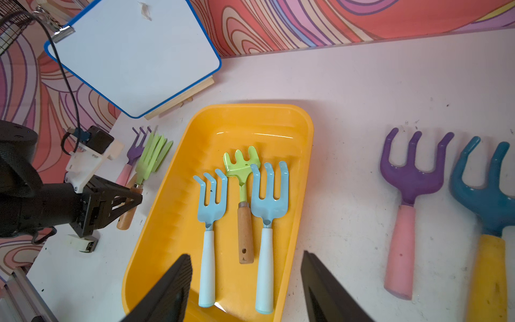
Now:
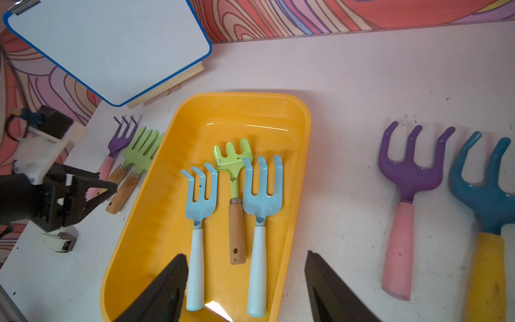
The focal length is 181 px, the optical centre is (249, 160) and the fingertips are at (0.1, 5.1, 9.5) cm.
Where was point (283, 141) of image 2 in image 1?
[289, 148]
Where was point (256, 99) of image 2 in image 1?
[263, 110]
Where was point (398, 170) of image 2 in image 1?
[400, 174]
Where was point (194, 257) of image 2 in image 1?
[206, 257]
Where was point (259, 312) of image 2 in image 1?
[266, 309]
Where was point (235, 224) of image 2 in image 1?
[244, 226]
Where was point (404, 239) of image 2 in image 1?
[405, 241]
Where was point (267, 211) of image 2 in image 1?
[273, 213]
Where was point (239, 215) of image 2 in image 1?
[247, 218]
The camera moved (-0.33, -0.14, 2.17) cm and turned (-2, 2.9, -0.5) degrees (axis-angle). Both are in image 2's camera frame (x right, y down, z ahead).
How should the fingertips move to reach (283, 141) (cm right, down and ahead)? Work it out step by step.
Same point in image 1: (289, 148)
Lens distortion: small
With the camera's turn undone = (289, 148) rotated by (2, -2.9, 0.5) degrees = (280, 142)
Disparity in x = 280 - 283 = -3 px, too small to triangulate
Estimated depth ≈ 32.3 cm
Right of the camera ≈ 6.1 cm
Down from the camera ≈ -3.2 cm
From the fingertips = (right, down, depth) - fingertips = (6.1, -3.2, 32.3) - (0.1, 5.1, 9.5) = (6.0, -8.3, 22.8) cm
Between the fingers? no
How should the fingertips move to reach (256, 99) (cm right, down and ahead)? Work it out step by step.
Same point in image 1: (263, 110)
Lens distortion: small
With the camera's turn undone = (263, 110) rotated by (2, -2.9, 0.5) degrees = (254, 103)
Disparity in y = 103 - 99 = 4 px, too small to triangulate
Estimated depth ≈ 30.7 cm
Right of the camera ≈ 1.2 cm
Down from the camera ≈ -9.7 cm
From the fingertips = (right, down, depth) - fingertips = (1.2, -9.7, 30.7) - (0.1, 5.1, 9.5) = (1.1, -14.8, 21.2) cm
Between the fingers? no
